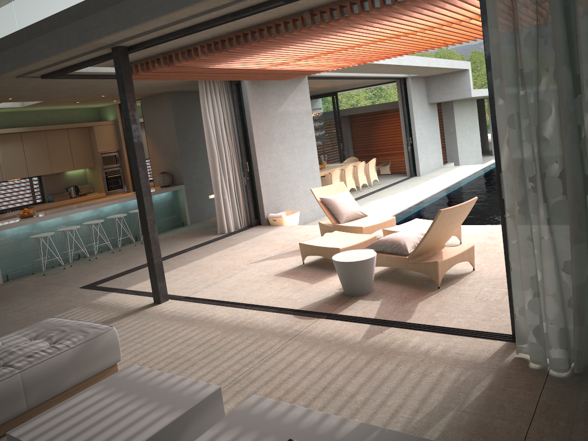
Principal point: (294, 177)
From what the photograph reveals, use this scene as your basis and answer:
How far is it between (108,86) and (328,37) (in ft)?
15.7

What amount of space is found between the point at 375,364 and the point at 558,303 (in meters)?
1.33

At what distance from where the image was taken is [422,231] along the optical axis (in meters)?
6.58

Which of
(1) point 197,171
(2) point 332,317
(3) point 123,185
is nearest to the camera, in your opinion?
(2) point 332,317

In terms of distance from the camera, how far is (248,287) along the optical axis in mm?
6108

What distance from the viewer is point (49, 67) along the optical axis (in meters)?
6.21

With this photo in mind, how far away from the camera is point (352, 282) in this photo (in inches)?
207

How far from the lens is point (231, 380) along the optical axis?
379 centimetres

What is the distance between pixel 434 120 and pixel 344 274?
13.9 metres

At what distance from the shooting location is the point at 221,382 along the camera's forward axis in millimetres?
3771

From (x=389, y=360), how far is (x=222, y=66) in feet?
15.1

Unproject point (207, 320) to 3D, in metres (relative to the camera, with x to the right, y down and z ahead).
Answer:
(-0.87, 1.44, 5.13)

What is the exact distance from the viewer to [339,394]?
339 cm

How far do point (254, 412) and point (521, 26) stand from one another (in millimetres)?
2808

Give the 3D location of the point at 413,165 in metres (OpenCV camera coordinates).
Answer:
(3.98, -0.43, 16.88)

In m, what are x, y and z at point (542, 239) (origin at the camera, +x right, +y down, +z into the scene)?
(1.59, 0.39, 3.24)

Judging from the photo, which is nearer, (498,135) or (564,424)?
(564,424)

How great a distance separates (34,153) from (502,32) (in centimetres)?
1023

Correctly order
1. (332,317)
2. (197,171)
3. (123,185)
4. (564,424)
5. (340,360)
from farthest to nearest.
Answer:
(123,185), (197,171), (332,317), (340,360), (564,424)

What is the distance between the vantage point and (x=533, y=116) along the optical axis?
3.17 metres

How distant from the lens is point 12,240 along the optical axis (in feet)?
27.3

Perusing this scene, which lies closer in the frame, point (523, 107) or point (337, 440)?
point (337, 440)

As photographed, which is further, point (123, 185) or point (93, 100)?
point (123, 185)
